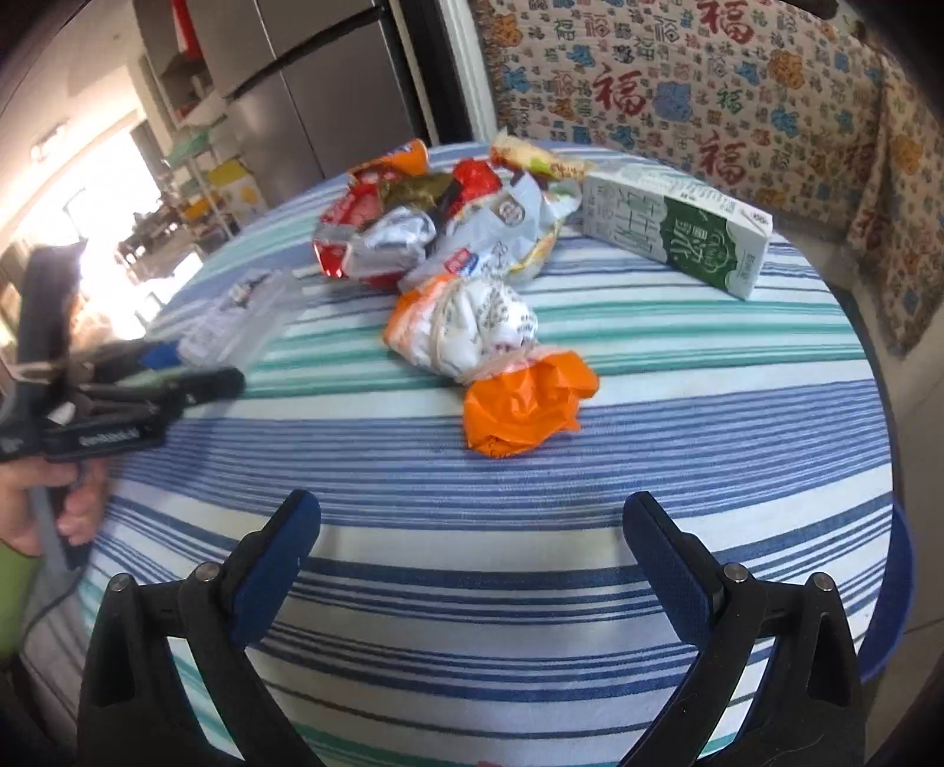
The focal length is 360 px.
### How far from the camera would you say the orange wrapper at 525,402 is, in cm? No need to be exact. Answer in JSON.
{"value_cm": 12}

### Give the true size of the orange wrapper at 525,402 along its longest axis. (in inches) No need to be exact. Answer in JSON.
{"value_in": 2}

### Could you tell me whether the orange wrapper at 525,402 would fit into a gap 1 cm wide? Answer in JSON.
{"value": false}

